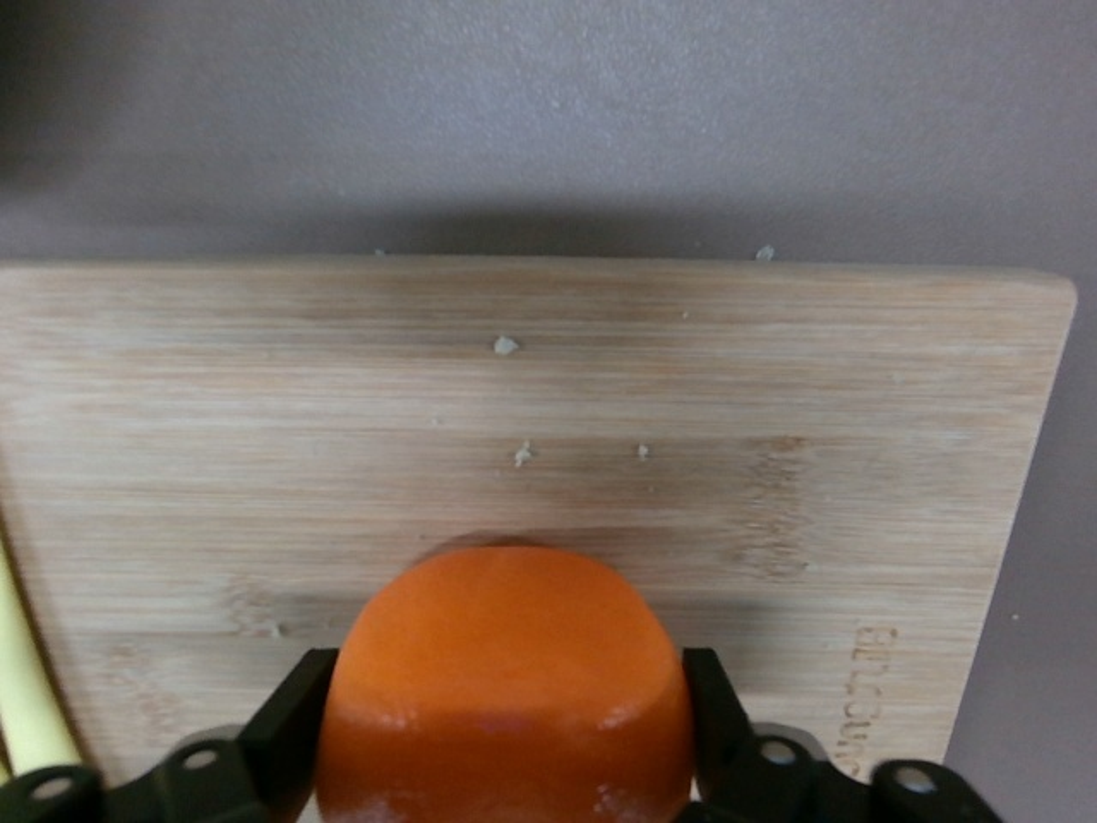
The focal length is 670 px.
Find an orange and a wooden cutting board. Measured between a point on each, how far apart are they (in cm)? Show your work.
Orange: at (508, 684), depth ≈ 11.2 cm
Wooden cutting board: at (791, 446), depth ≈ 14.3 cm
Offset in the image plane ≈ 7.1 cm
Depth offset = 14.3 - 11.2 = 3.1 cm
Total distance = √(offset in the image plane² + depth offset²) = √(7.1² + 3.1²) = 7.7 cm
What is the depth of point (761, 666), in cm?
16.4
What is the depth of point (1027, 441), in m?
0.142
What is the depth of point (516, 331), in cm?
13.5
